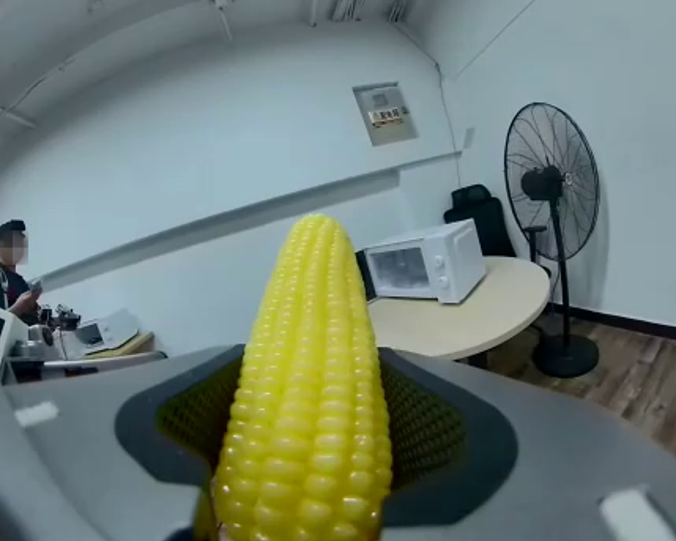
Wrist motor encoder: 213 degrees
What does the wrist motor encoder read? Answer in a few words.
213 degrees
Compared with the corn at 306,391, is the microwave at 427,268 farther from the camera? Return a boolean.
True
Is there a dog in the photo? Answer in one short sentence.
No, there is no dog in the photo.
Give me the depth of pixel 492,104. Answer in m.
Around 1.43 meters.
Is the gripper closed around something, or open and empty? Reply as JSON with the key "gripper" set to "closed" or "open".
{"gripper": "closed"}
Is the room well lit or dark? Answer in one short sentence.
The room is well lit.
